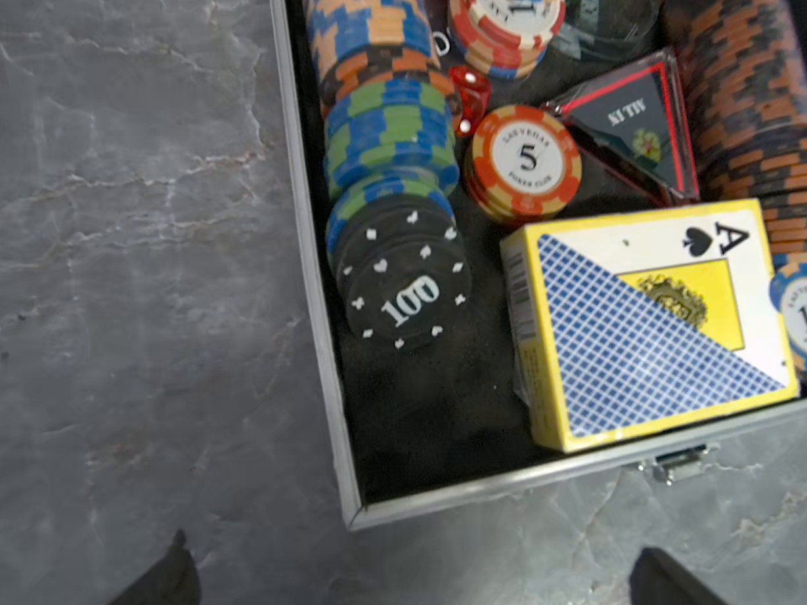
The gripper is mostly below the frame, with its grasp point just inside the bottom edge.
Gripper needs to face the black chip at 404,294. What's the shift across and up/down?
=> Right: 0.0 centimetres / up: 3.8 centimetres
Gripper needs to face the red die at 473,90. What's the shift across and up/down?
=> Right: 2.3 centimetres / up: 8.7 centimetres
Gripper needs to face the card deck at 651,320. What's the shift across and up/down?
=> Right: 7.7 centimetres / up: 2.7 centimetres
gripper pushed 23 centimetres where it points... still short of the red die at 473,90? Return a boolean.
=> False
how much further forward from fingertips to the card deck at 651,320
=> ~6.2 centimetres
